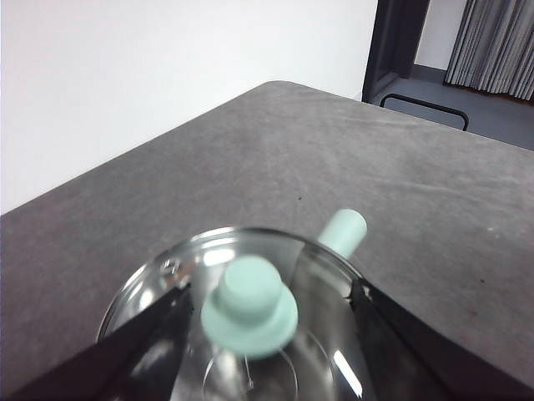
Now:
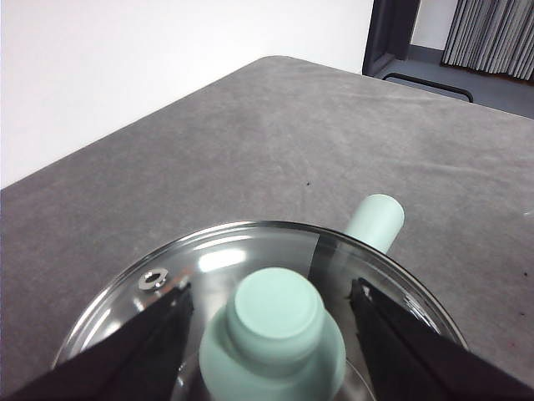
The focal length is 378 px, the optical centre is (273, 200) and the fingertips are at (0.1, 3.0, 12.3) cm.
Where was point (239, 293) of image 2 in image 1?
[228, 273]
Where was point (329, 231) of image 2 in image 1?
[302, 237]
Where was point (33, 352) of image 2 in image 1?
[66, 331]
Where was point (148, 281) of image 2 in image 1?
[167, 268]
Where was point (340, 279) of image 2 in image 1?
[307, 273]
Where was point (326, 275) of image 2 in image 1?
[297, 270]
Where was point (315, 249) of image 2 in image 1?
[291, 251]
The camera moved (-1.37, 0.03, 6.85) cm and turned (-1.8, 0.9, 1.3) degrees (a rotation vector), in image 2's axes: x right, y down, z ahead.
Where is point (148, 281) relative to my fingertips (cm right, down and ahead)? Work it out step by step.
Same point in image 1: (167, 268)
Lens distortion: small
Without the rotation = (167, 268) rotated by (1.8, -0.9, -1.3) degrees = (163, 259)
Shift in y = 259 - 281 = -22 px
Pixels from centre = 259 - 200 = 59 px
Depth = (focal length × move down - pixels from centre × move ahead) / shift = (378 × 0.03 - 59 × 6.85) / (-22) = (11.34 - 404.15) / (-22) = -392.81 / (-22) = 17.9 cm
Right of the camera = (x - centre x) × depth / focal length = (148 - 273) × 17.9 / 378 = -5.9 cm
Down from the camera = (y - centre y) × depth / focal length = (281 - 200) × 17.9 / 378 = 3.8 cm
Offset = (right, down, depth) - fingertips = (-5.9, 3.8, 17.9) - (0.1, 3.0, 12.3) = (-6.0, 0.8, 5.6) cm
If I closed now, would that point be between the fingertips? no
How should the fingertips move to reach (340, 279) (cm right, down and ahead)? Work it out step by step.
Same point in image 1: (307, 273)
Lens distortion: small
Without the rotation = (307, 273) rotated by (1.8, -0.9, -1.3) degrees = (302, 260)
Shift in x = 302 - 340 = -38 px
Pixels from centre = 302 - 273 = 29 px
Depth = (focal length × move right - pixels from centre × move ahead) / shift = (378 × (-1.37) - 29 × 6.85) / (-38) = (-517.86 - 198.65) / (-38) = -716.51 / (-38) = 18.9 cm
Right of the camera = (x - centre x) × depth / focal length = (340 - 273) × 18.9 / 378 = 3.4 cm
Down from the camera = (y - centre y) × depth / focal length = (279 - 200) × 18.9 / 378 = 3.9 cm
Offset = (right, down, depth) - fingertips = (3.4, 3.9, 18.9) - (0.1, 3.0, 12.3) = (3.3, 0.9, 6.6) cm
If I closed now, would that point be between the fingertips? no
